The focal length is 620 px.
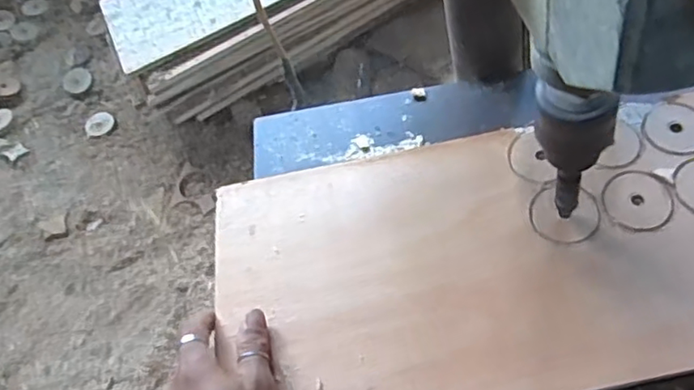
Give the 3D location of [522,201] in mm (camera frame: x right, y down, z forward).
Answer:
(142, 6, 485)

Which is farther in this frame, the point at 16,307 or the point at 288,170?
the point at 16,307

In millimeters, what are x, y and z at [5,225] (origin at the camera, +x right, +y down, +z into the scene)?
(-586, 52, 1194)

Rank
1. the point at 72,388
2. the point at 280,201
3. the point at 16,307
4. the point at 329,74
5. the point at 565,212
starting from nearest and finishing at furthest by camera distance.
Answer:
the point at 565,212
the point at 280,201
the point at 72,388
the point at 16,307
the point at 329,74

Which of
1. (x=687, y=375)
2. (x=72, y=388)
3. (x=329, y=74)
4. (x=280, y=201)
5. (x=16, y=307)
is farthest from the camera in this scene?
(x=329, y=74)

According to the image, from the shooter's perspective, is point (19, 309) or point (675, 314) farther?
point (19, 309)

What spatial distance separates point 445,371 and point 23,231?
96.6 centimetres

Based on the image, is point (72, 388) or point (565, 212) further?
point (72, 388)

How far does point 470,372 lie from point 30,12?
1434mm

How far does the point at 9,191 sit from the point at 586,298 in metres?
1.130

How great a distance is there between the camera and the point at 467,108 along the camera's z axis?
572 mm

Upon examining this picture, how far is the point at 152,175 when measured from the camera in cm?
120.0

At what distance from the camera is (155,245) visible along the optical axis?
1116 mm

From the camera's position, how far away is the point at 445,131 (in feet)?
1.851

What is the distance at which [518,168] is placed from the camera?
50.8 centimetres

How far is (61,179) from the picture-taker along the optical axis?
4.017ft

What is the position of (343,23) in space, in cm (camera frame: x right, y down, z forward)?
(-0.1, -32.4, 117.9)

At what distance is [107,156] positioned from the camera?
49.00 inches

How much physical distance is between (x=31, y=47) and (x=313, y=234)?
1178 millimetres

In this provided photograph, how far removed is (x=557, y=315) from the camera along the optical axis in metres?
0.436

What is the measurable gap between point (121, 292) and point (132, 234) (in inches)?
4.21

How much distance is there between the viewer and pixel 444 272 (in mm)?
474

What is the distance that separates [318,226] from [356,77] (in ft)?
2.456
